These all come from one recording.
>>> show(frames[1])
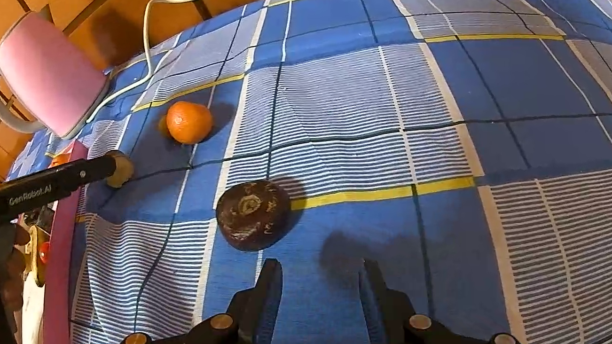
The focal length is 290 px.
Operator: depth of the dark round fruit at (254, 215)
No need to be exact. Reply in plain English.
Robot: Measured from the camera, the dark round fruit at (254, 215) is 6 in away.
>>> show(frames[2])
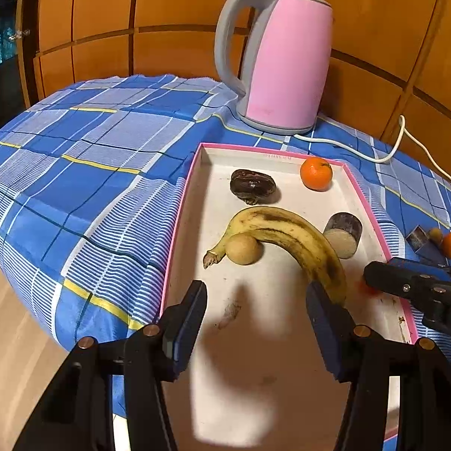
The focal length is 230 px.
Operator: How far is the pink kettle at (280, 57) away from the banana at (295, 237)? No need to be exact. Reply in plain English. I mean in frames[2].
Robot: The estimated distance from the banana at (295, 237) to the pink kettle at (280, 57) is 10 in.
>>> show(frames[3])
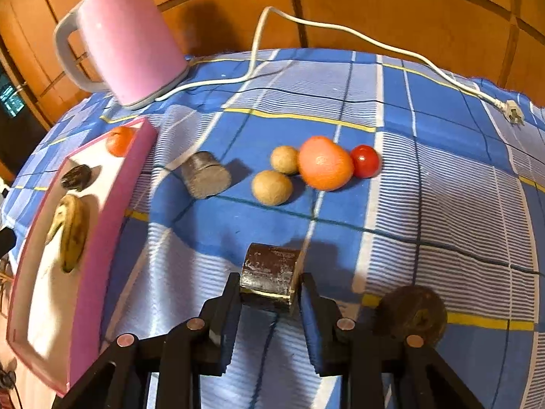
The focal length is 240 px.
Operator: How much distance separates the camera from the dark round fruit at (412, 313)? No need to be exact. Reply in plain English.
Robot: The dark round fruit at (412, 313) is at a depth of 4 in.
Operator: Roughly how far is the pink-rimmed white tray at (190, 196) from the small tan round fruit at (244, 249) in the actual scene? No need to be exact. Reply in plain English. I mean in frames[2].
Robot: The 3D distance between the pink-rimmed white tray at (190, 196) and the small tan round fruit at (244, 249) comes to 3 in.
